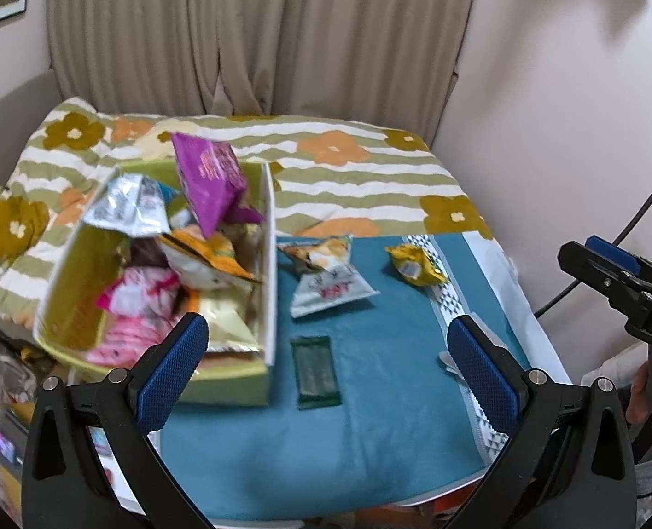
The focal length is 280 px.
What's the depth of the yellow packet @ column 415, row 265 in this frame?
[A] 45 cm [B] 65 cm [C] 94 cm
A

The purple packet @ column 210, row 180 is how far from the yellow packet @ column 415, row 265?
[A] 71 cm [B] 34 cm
B

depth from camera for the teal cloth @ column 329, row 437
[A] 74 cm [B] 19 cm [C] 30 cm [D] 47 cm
C

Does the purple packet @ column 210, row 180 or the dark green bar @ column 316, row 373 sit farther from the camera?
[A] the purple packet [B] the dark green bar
B

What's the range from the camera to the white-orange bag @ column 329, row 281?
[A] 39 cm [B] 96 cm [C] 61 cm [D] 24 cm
A

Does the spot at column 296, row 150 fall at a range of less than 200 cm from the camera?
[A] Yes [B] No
A

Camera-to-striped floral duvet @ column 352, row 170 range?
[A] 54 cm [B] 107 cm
B

